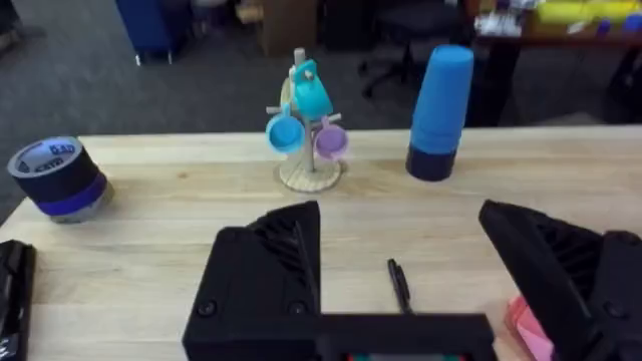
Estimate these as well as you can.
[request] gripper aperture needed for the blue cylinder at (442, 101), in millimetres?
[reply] 70 mm
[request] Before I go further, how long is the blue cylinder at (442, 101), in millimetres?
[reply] 200 mm
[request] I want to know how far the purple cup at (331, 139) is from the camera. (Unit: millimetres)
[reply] 575 mm
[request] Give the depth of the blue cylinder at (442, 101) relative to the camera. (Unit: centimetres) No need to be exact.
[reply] 50 cm
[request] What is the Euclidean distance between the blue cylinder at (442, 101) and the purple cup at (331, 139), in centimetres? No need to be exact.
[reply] 17 cm
